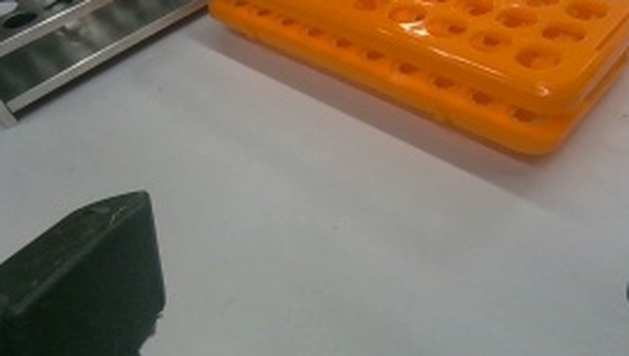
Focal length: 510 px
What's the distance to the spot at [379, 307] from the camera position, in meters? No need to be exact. 0.19m
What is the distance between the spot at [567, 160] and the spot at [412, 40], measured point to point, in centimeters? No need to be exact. 9cm
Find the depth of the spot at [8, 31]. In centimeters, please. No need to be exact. 30cm
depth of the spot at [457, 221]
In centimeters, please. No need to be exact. 21cm
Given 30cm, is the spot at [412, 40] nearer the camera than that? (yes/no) yes
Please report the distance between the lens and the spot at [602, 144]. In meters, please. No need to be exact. 0.23m
